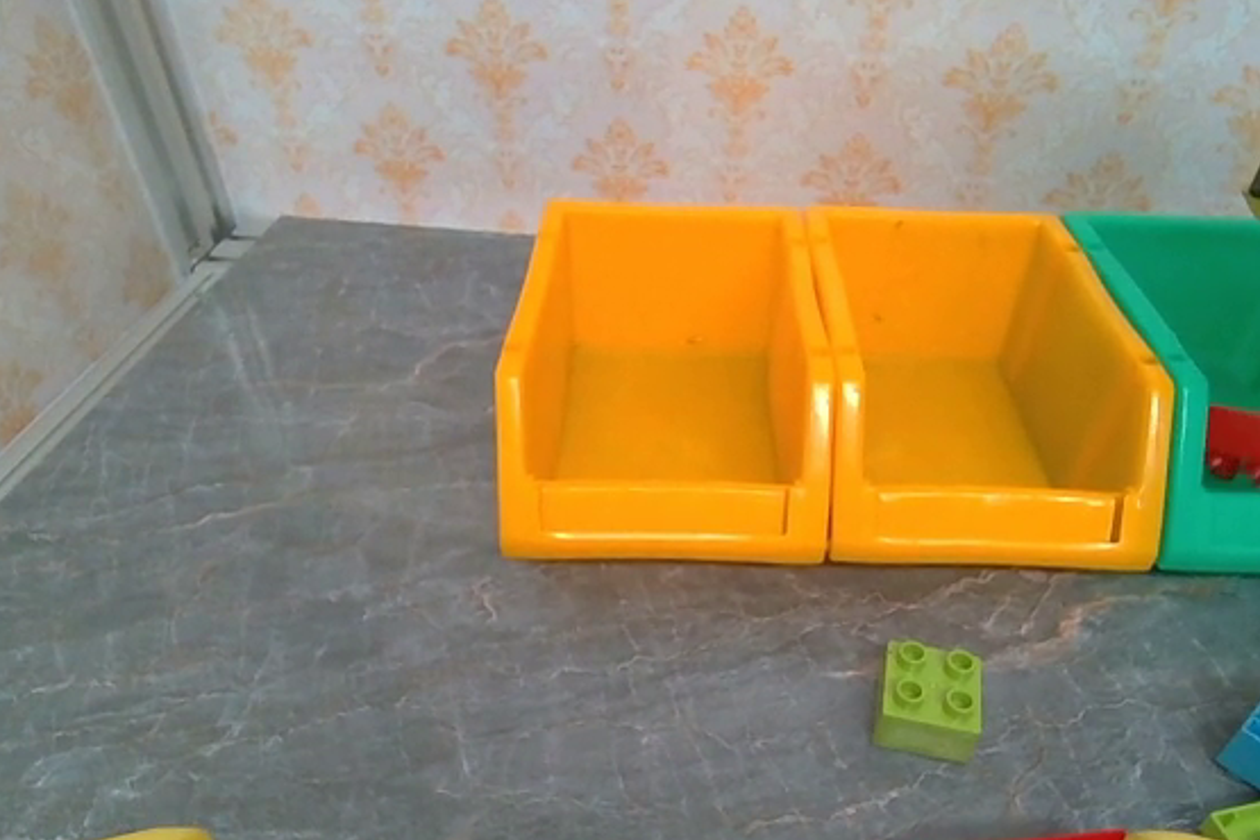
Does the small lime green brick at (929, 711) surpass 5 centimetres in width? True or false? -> false
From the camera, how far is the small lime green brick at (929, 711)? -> About 29.1 centimetres from the camera.
